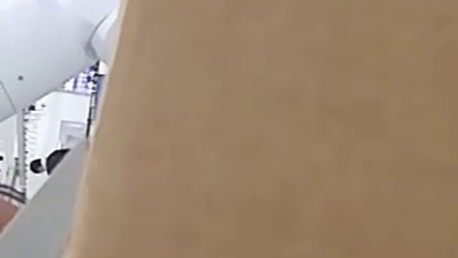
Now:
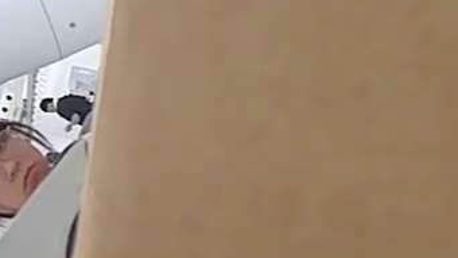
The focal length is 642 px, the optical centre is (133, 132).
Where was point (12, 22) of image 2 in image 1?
out of view
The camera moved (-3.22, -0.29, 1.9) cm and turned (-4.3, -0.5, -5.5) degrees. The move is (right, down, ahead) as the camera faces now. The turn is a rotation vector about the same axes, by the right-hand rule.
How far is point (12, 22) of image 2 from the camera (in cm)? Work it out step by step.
In image 1: out of view, so can't triangulate
Estimated depth ~ 49.7 cm
